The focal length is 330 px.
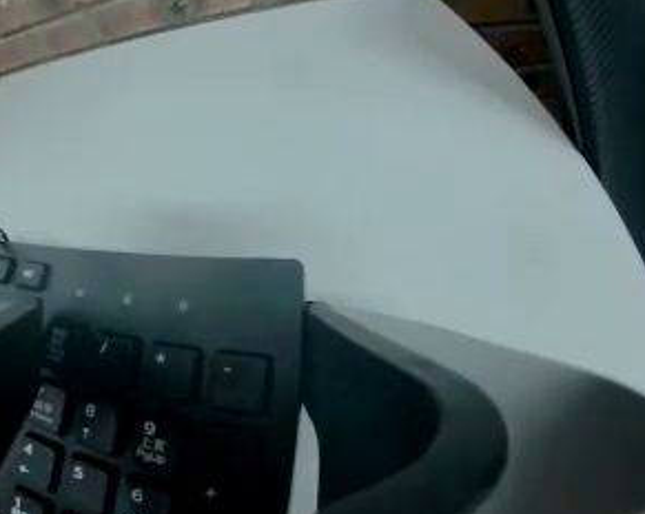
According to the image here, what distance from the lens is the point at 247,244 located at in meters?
0.159

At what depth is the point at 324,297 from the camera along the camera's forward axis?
5.74 inches

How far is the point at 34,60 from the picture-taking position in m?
0.306

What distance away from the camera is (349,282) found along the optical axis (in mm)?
149

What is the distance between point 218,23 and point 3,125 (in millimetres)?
284

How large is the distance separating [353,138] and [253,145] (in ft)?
0.192

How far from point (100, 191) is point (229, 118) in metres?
0.101

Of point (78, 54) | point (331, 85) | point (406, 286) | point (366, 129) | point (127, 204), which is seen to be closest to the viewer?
point (406, 286)

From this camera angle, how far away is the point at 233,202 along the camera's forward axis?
6.75 inches

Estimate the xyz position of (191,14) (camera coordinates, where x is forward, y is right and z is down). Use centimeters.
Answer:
(30.6, -13.3, -28.2)

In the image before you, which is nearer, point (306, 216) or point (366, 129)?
point (306, 216)

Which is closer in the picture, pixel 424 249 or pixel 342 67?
pixel 424 249

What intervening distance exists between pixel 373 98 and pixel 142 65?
0.237 meters

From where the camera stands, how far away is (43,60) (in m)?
0.310

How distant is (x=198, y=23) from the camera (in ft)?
1.031

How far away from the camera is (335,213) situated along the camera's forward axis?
167 millimetres

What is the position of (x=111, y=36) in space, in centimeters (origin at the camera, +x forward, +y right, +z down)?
(30.5, -25.2, -27.7)

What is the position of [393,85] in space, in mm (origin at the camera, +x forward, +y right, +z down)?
(218, 54, -109)

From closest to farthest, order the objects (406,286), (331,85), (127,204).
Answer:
1. (406,286)
2. (127,204)
3. (331,85)

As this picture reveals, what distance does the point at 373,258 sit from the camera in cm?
15.5

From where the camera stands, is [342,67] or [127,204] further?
[342,67]

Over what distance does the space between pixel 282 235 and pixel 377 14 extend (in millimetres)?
257

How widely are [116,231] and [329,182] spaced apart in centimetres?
11.8
